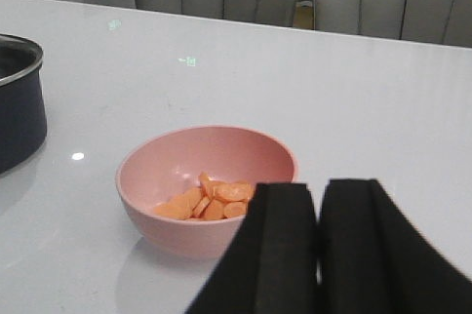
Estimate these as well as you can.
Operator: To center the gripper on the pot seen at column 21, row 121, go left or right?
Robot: Left, as far as I can tell.
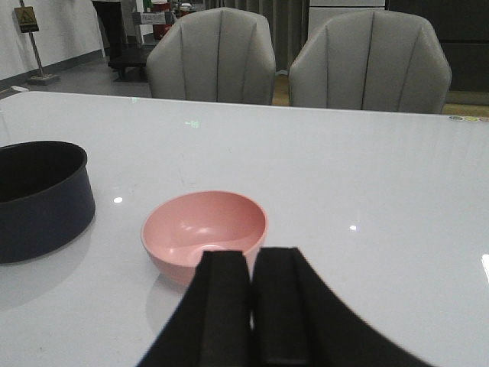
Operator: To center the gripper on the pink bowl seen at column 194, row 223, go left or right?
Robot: Left, as far as I can tell.
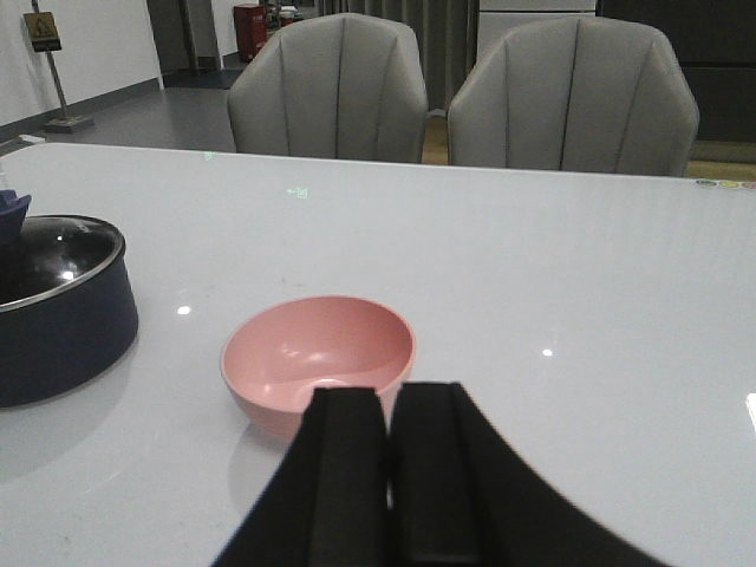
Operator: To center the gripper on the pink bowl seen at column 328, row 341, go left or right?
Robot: Left, as far as I can tell.
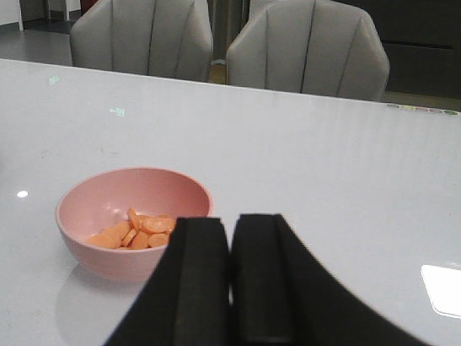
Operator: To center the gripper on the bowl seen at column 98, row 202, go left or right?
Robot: Left, as far as I can tell.
